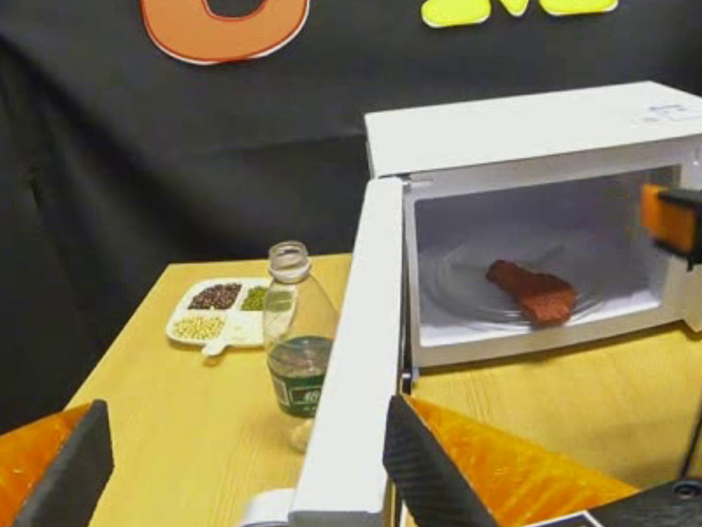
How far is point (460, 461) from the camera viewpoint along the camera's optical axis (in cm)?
12.2

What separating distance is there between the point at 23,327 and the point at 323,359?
657mm

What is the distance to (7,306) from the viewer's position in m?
0.792

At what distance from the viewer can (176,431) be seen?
500 millimetres

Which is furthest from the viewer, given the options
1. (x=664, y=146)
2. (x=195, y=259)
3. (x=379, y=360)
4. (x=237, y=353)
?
(x=195, y=259)

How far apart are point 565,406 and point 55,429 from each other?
0.465 meters

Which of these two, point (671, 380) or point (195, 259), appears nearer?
point (671, 380)

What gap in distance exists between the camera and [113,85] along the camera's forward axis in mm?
764

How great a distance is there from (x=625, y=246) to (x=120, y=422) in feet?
1.938

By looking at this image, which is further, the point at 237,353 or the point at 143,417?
the point at 237,353

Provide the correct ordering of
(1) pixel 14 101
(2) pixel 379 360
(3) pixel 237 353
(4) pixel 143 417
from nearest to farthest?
(2) pixel 379 360, (4) pixel 143 417, (3) pixel 237 353, (1) pixel 14 101

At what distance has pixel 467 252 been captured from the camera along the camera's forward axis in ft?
2.271

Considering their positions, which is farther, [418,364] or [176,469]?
[418,364]

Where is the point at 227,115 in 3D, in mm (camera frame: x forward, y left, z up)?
(817, 189, 257)

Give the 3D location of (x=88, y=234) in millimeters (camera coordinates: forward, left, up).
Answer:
(882, 445, 45)

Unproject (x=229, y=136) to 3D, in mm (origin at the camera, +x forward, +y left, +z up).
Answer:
(831, 188, 222)

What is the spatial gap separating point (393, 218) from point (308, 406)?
0.191 meters

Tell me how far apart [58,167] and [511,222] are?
0.713 meters

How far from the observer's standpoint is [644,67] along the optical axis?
815 millimetres

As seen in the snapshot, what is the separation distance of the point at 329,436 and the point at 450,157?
0.337 meters

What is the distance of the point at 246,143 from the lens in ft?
2.751

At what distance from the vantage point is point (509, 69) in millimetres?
825

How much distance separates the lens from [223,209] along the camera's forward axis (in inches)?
34.62
